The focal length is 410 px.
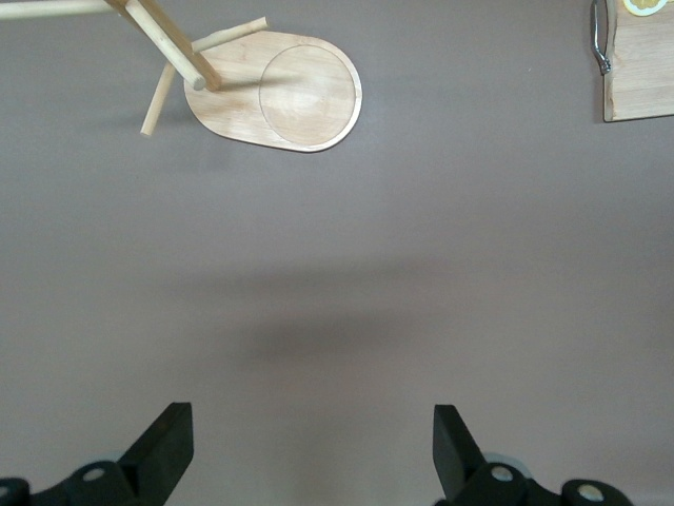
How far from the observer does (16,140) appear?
0.504m

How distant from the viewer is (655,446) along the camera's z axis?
63.8 cm

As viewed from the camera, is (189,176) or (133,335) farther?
(133,335)

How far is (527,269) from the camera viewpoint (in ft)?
1.878

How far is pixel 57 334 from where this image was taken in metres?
0.552

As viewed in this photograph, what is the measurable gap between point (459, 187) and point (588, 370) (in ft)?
1.128

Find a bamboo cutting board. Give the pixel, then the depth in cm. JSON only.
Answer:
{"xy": [638, 74], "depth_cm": 51.5}

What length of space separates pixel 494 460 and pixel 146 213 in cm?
62.0

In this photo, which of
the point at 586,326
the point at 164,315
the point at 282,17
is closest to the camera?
the point at 282,17

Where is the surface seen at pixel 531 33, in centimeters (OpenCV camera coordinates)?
(24.3, -28.6, 51.5)

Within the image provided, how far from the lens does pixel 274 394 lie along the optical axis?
1.923 ft

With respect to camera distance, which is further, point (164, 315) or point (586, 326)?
point (586, 326)

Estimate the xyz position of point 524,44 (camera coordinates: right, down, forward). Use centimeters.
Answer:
(23.6, -27.2, 51.8)

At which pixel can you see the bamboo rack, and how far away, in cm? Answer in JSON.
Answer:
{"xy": [285, 95], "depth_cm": 50.6}

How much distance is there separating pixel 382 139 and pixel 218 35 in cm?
23.6

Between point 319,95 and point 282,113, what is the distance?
5.1 cm

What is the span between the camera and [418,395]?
0.599 metres

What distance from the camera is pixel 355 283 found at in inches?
22.15

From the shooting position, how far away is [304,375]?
583mm
